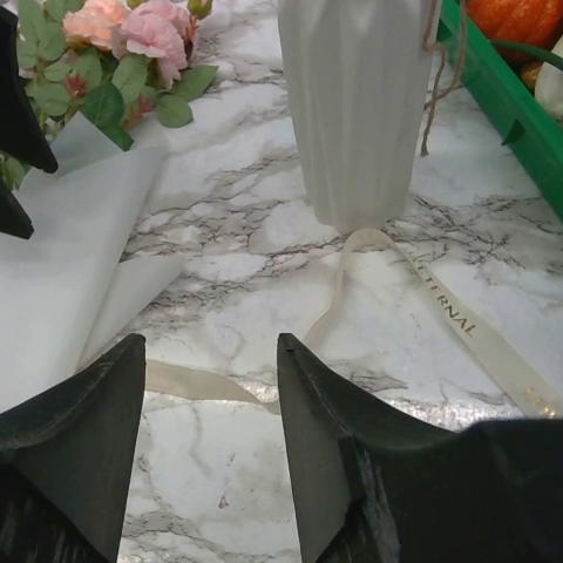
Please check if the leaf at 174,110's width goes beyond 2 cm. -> yes
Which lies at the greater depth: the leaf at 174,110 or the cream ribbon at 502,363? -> the leaf
